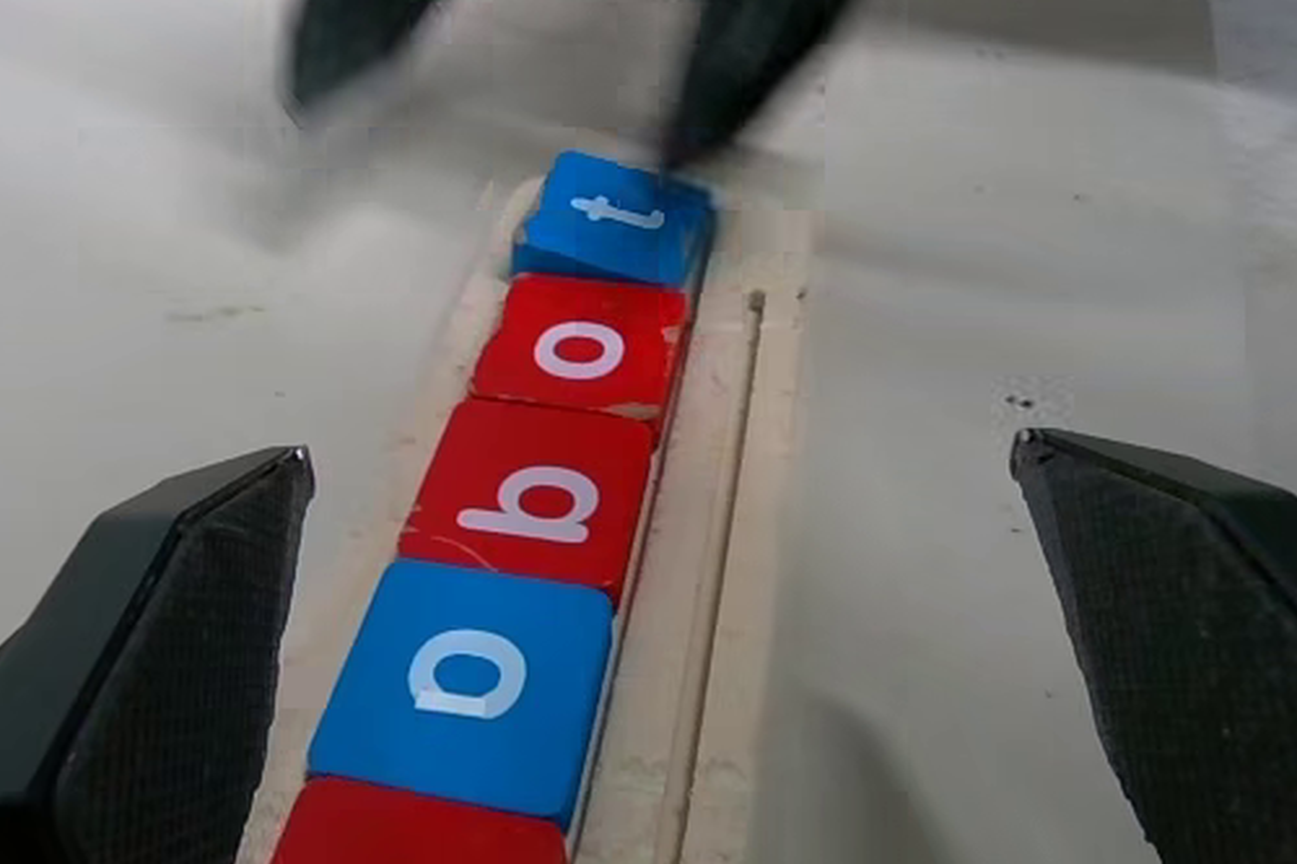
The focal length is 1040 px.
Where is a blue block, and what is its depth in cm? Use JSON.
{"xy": [463, 701], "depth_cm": 10.8}
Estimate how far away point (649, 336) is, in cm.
14.9
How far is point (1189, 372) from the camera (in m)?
0.163
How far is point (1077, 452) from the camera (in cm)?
9.2
